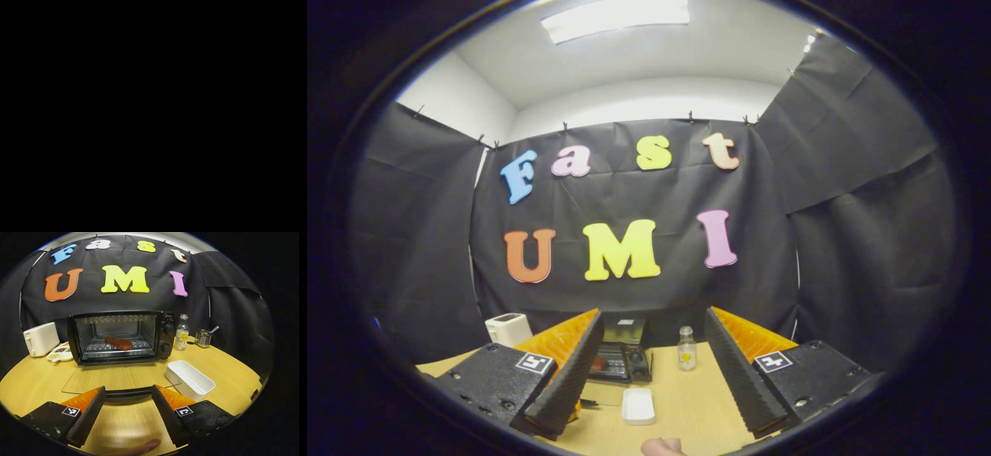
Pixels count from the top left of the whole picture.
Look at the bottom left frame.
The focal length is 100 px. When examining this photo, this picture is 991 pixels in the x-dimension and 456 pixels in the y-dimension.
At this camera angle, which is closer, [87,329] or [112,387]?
[112,387]

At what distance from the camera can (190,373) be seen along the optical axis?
0.848 feet

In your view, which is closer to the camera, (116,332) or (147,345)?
(147,345)

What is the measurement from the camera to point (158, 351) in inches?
13.10

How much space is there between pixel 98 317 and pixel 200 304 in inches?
37.19

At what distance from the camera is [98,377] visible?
0.822 feet

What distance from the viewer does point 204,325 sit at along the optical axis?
921mm

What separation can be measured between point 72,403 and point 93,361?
0.247 metres

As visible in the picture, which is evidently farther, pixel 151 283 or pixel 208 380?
pixel 151 283

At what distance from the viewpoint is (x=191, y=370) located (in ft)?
0.838

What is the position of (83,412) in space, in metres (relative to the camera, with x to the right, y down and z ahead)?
(-0.058, 0.075, 0.057)

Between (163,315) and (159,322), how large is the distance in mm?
25

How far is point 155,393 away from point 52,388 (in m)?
0.287

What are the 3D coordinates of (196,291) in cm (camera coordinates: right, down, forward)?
(48.6, -56.7, 76.3)

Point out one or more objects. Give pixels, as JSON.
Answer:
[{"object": "electric oven", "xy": [121, 336]}, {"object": "clear bottle", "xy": [181, 333]}, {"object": "metal mesh holder", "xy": [202, 338]}, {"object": "glass door", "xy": [118, 378]}, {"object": "empty white rectangular tray", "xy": [189, 381]}, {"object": "white toaster", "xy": [41, 338]}]

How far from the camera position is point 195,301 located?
0.792m

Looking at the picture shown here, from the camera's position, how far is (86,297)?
46.9 centimetres

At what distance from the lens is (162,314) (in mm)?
286
